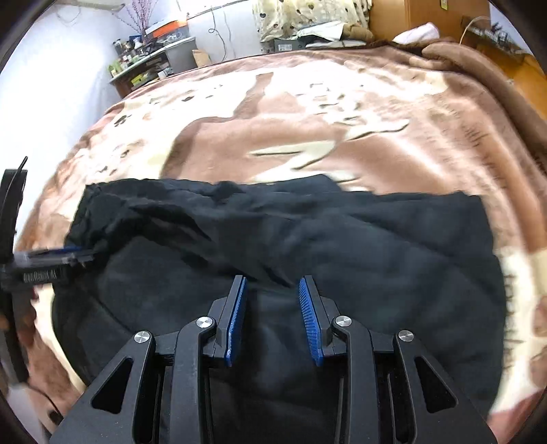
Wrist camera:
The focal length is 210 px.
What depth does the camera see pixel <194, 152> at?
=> 368 mm
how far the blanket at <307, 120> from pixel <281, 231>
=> 304 mm
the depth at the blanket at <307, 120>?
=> 356 mm
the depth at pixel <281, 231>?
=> 141 mm
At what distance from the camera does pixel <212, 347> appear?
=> 66 mm
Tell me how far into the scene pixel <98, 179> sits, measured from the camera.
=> 407 mm
